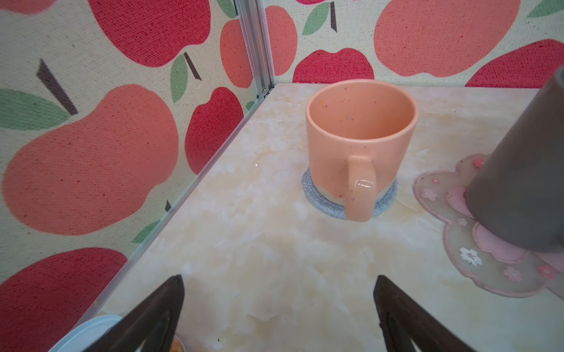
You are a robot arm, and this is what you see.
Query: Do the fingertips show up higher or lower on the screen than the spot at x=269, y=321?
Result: Higher
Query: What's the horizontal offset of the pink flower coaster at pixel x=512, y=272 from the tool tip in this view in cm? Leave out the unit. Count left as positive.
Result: -18.6
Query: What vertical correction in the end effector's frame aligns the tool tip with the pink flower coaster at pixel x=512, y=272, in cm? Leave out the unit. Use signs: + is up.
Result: -4.9
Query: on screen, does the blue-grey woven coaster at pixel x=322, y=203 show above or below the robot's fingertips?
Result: Above
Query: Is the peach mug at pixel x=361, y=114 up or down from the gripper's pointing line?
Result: up
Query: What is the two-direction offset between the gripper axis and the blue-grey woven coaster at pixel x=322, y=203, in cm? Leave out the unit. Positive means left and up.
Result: [-5.0, -4.2]
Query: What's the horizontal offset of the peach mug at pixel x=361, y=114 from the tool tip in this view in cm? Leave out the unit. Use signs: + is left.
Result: -8.9
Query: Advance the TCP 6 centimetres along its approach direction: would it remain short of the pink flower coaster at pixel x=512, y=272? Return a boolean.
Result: False
